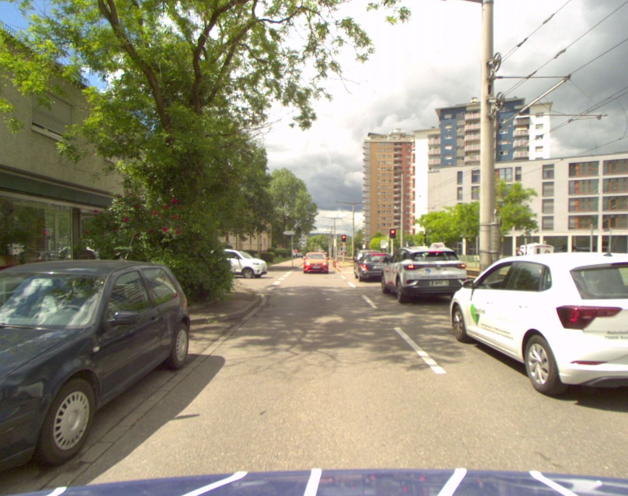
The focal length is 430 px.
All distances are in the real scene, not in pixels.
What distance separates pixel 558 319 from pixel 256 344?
5.10m

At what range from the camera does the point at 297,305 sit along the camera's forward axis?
1302 centimetres

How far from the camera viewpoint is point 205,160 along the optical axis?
960cm

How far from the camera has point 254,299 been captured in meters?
13.9

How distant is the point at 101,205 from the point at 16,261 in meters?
4.04

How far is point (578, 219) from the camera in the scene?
2649 inches

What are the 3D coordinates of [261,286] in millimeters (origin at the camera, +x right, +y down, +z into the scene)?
(-2365, 1745, 19135)

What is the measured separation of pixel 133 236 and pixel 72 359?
712 centimetres

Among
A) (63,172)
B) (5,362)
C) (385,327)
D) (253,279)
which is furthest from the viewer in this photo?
(253,279)

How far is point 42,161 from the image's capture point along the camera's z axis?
11.7 meters

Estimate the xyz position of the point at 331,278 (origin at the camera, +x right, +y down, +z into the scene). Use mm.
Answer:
(1020, 1808, 25346)

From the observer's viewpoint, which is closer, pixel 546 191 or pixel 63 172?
pixel 63 172

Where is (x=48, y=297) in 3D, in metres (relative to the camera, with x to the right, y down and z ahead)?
(-2.96, 0.55, 4.77)

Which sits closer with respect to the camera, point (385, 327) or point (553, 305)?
point (553, 305)

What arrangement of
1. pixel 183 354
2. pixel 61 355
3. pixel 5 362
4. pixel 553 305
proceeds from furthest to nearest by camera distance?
pixel 183 354 > pixel 553 305 > pixel 61 355 > pixel 5 362

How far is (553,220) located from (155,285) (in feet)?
248

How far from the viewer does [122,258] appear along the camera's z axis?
976cm

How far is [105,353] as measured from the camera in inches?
151

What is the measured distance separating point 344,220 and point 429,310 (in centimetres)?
6105

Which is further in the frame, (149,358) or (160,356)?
(160,356)

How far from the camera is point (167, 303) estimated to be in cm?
570

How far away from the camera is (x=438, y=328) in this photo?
8911mm

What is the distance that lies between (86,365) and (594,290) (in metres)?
4.68
